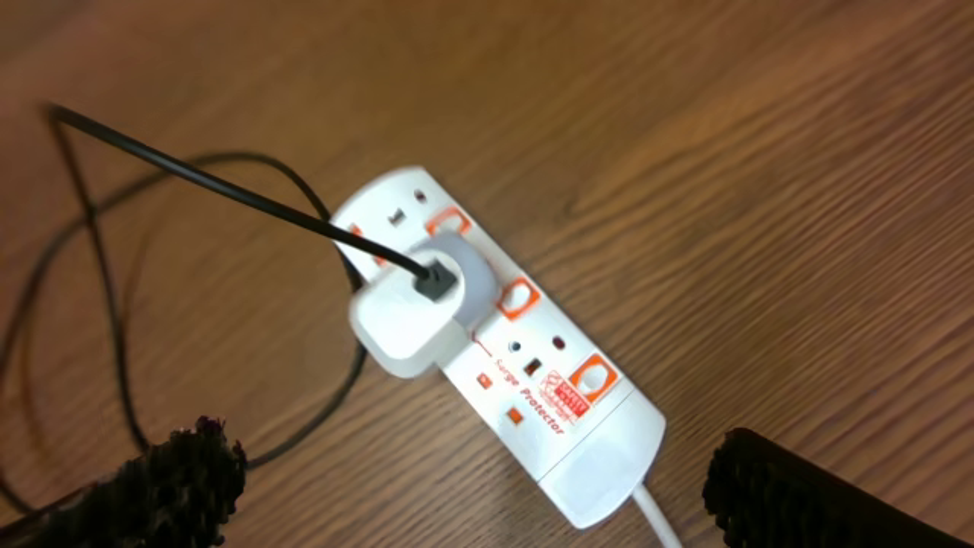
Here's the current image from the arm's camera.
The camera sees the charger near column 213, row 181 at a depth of 154 mm.
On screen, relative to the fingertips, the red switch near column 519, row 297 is higher.
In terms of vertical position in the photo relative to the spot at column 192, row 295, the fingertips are further down.
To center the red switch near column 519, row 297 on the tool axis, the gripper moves 18 mm right and 45 mm down.
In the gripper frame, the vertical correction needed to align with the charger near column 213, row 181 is 33 mm up.
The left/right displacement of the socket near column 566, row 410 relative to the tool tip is 39 mm right.
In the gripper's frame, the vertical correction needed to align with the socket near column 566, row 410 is 85 mm down.
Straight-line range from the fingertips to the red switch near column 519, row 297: 159 mm.
